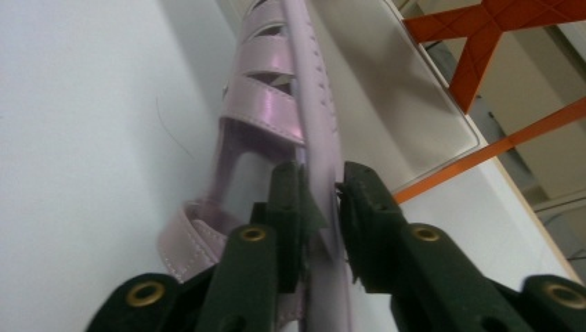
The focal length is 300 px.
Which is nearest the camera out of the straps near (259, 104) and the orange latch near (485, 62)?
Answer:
the straps
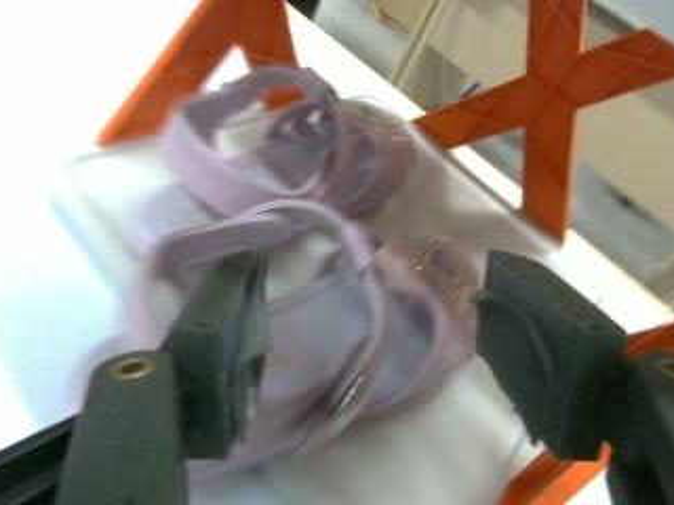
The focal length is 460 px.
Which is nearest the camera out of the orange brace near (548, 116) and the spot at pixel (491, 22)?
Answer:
the orange brace near (548, 116)
